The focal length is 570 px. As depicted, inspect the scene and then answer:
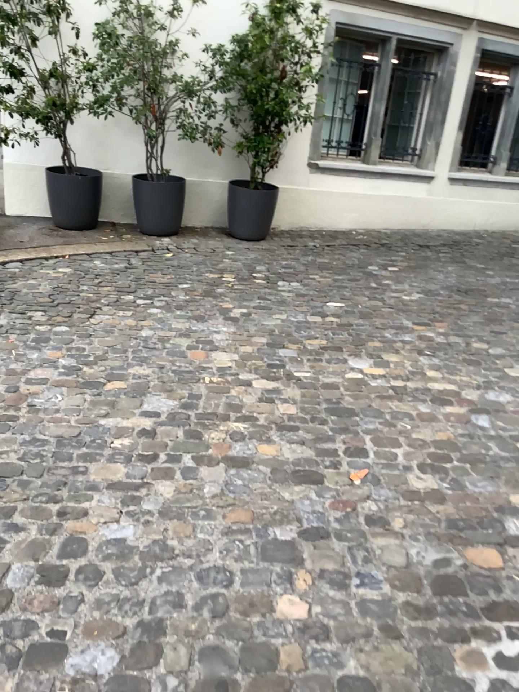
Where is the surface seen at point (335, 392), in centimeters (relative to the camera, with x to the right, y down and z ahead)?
(38, 27, 285)

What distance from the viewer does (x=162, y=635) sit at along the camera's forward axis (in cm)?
148

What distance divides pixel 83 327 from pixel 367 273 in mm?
2605

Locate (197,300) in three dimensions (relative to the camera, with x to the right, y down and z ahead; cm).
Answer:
(-43, -27, 400)

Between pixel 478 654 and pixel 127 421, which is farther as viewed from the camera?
pixel 127 421

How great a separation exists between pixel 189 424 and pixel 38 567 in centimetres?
92

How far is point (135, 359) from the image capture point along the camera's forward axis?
119 inches

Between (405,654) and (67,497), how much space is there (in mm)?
1179

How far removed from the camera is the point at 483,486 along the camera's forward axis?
219 centimetres

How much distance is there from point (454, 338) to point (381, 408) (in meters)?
1.21

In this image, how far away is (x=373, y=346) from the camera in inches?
136

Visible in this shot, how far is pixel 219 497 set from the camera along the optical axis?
2.02 meters

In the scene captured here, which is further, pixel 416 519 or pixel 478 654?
pixel 416 519

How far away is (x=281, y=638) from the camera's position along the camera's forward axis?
1493 mm

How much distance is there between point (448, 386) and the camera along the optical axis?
3004mm

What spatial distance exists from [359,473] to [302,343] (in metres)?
1.28

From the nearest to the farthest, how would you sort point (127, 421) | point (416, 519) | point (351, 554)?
point (351, 554), point (416, 519), point (127, 421)

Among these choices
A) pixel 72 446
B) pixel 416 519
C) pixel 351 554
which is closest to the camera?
pixel 351 554

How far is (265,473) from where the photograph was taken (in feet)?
7.14

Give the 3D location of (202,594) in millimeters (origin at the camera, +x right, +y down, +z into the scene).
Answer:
(-158, 725, 1614)

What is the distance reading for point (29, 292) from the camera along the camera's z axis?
3951mm

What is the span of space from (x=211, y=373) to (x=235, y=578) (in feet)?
4.54

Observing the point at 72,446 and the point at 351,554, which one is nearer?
the point at 351,554
